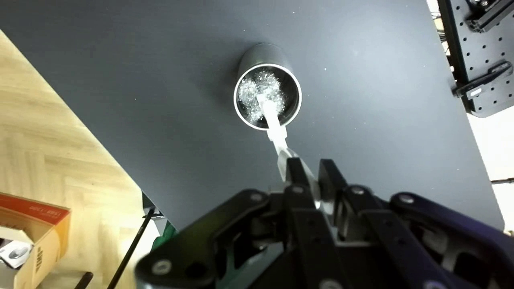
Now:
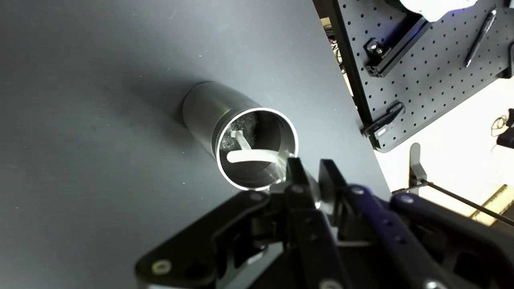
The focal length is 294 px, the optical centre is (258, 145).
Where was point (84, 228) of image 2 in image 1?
[197, 148]
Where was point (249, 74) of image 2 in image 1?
[336, 28]
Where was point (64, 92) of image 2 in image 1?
[191, 43]
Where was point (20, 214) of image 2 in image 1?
[159, 131]
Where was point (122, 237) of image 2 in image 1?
[222, 160]
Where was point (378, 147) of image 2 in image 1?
[473, 110]
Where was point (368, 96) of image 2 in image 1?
[466, 54]
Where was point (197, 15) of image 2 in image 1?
out of view
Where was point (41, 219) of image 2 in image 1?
[171, 137]
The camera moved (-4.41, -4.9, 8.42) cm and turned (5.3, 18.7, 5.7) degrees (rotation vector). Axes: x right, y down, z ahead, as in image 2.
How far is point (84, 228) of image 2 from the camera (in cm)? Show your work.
In image 1: (197, 148)
Lens distortion: small
Without the rotation = (197, 148) rotated by (-5.3, -18.7, -5.7) degrees = (87, 190)
Shift in y = 190 − 228 = -38 px
Pixels from centre = 190 − 145 = 45 px
Depth = (focal length × move down − pixels from centre × move ahead) / shift = (294 × (-4.9) − 45 × 8.42) / (-38) = (-1440.6 − 378.9) / (-38) = -1819.5 / (-38) = 47.9 cm
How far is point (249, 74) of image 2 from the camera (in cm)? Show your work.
In image 1: (336, 28)
Lens distortion: small
Without the rotation = (336, 28) rotated by (-5.3, -18.7, -5.7) degrees = (228, 59)
Shift in x = 228 − 249 = -21 px
Pixels from centre = 228 − 258 = -30 px
Depth = (focal length × move right − pixels from centre × move ahead) / shift = (294 × (-4.41) − (-30) × 8.42) / (-21) = (-1296.54 − (-252.6)) / (-21) = -1043.94 / (-21) = 49.7 cm
